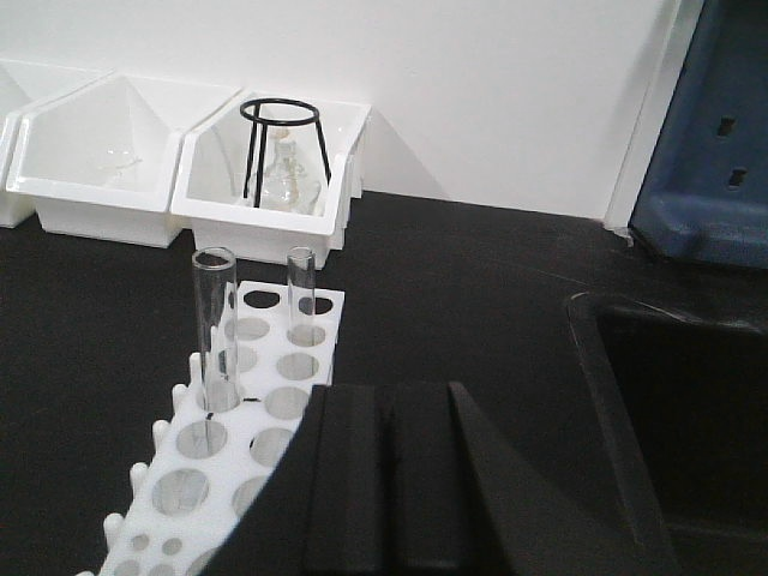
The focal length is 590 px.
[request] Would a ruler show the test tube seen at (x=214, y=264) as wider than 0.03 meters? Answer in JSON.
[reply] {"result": false}
